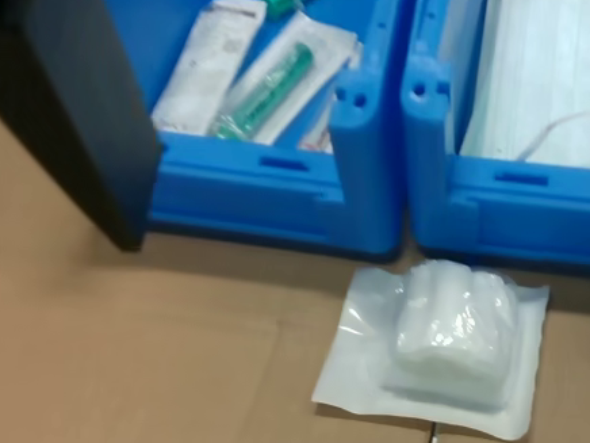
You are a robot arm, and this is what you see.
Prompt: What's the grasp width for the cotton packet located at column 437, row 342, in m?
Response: Roughly 0.084 m.

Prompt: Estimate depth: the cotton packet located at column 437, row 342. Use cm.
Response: Roughly 31.3 cm.

